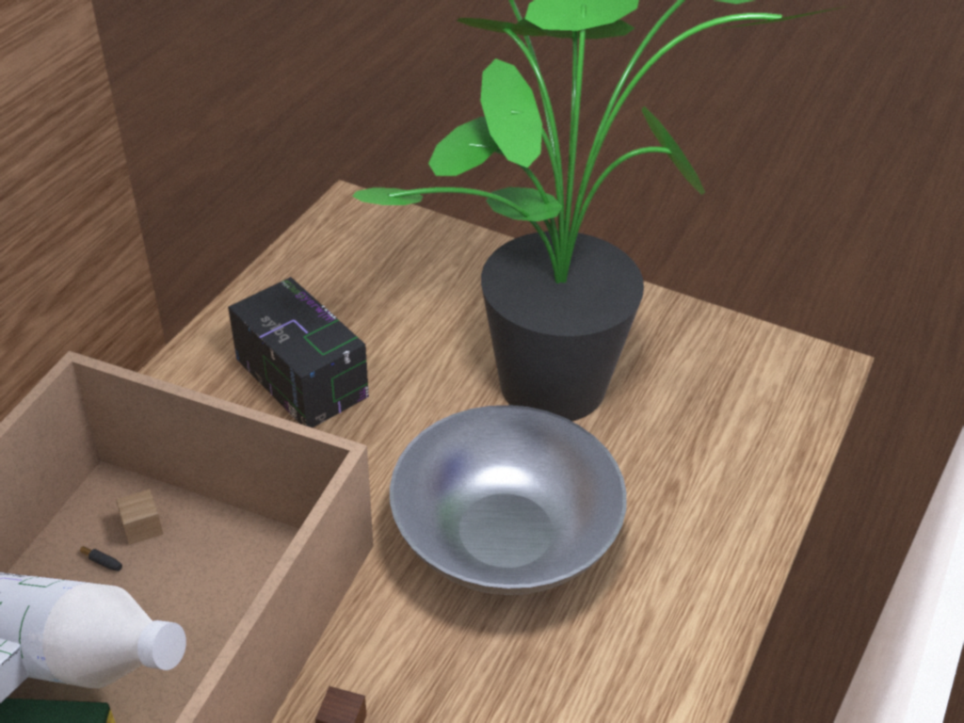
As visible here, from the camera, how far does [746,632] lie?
3.013ft

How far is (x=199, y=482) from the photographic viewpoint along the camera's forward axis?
988 mm

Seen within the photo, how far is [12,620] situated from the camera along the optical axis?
80.2 centimetres

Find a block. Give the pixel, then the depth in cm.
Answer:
(139, 517), 94.6 cm

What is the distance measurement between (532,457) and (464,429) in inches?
2.45

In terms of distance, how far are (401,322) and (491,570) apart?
0.307m

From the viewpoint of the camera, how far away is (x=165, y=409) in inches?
36.89

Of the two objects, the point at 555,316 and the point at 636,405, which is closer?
the point at 555,316

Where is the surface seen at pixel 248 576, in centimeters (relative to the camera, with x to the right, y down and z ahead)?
(-18.3, 16.8, 94.1)

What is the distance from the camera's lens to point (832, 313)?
262.3 cm

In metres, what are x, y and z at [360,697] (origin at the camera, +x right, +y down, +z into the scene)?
(-0.085, 0.234, 0.841)

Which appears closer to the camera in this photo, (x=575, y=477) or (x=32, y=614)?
(x=32, y=614)

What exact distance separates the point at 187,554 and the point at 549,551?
28.7 centimetres

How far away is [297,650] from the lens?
866mm

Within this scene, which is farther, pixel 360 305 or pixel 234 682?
pixel 360 305

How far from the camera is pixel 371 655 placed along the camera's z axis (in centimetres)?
89.6

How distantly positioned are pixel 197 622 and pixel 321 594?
0.105 m

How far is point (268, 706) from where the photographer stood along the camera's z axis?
84.1 centimetres

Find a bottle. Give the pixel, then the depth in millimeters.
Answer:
(83, 631), 776 millimeters
